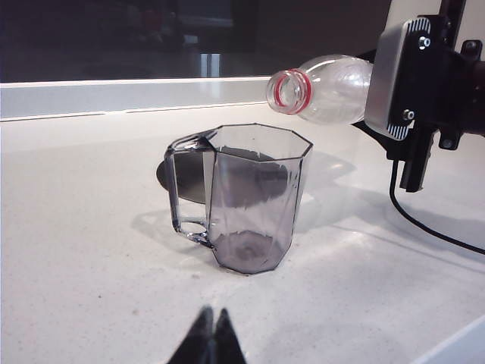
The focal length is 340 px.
[request] how far till the fingertips are even with the grey-tinted faceted mug at 250,196
(a) 5.7cm
(b) 9.0cm
(c) 14.3cm
(d) 3.6cm
[reply] c
[request] Is my end effector aligned on the grey-tinted faceted mug at 250,196 inside 2cm?
(a) Yes
(b) No
[reply] b
